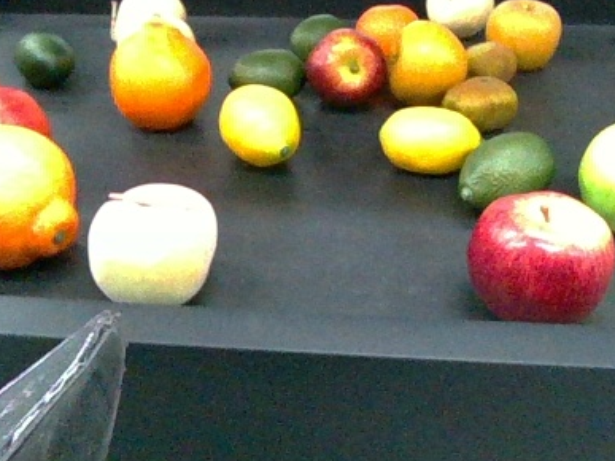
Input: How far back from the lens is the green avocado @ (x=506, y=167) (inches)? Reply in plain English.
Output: I'd say 18.5 inches.
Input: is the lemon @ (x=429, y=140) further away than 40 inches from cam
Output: No
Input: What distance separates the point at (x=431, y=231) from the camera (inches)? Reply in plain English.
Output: Depth: 18.3 inches.
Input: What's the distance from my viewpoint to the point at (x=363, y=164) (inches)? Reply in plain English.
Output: 21.8 inches, roughly.
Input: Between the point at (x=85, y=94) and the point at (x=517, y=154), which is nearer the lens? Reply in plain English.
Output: Should be the point at (x=517, y=154).
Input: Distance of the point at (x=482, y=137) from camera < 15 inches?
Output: No
